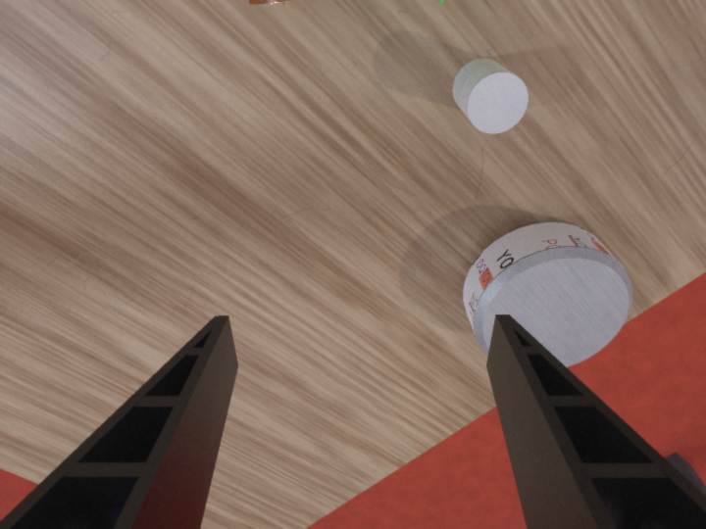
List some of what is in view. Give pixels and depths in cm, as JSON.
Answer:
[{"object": "cylinder", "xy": [489, 95], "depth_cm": 20.2}, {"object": "can", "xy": [550, 289], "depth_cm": 25.1}]

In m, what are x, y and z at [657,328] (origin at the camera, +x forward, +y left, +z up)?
(1.274, -0.793, -0.167)

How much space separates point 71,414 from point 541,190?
1.118 feet

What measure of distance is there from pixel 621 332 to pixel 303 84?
4.273 feet

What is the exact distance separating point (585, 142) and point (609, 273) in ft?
0.220

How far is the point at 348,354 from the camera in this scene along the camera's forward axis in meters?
0.318

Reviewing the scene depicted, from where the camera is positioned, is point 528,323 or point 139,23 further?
point 528,323

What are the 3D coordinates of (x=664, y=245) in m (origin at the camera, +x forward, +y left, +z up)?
(0.280, -0.178, 0.011)

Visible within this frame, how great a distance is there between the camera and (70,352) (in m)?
0.311

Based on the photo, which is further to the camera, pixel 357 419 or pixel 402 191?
pixel 357 419

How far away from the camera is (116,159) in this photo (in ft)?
0.801

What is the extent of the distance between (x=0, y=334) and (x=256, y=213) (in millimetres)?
185

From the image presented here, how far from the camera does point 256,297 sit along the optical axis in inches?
11.50

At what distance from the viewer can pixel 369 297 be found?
0.965 ft

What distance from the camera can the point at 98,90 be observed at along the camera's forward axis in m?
0.227

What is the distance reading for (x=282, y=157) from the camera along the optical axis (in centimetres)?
24.6

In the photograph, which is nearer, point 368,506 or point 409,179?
point 409,179

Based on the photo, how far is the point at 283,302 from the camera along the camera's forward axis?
295 mm
